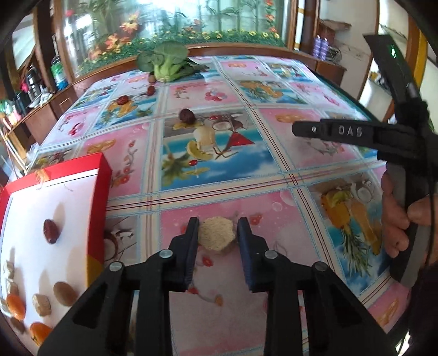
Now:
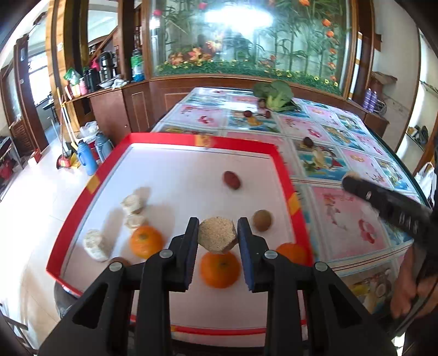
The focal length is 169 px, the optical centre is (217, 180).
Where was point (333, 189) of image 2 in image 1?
[213, 205]
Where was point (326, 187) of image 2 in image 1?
[195, 206]
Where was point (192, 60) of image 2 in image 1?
[110, 48]
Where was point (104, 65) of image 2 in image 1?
[31, 83]
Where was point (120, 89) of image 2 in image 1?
[47, 103]
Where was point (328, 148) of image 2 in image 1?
[231, 114]
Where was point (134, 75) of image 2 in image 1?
[58, 84]
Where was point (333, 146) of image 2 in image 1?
[242, 109]
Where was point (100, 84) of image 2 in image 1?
[30, 105]
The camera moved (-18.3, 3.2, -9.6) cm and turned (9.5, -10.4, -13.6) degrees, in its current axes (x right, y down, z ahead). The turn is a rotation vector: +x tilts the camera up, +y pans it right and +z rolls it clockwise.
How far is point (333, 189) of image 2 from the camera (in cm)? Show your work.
Match in image 1: (213, 205)
Lens distortion: too large to triangulate
Depth by eye ≈ 23.5 cm
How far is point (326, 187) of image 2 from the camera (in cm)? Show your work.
Match in image 1: (195, 206)
Lens distortion: too large to triangulate
Depth by eye ≈ 23.8 cm
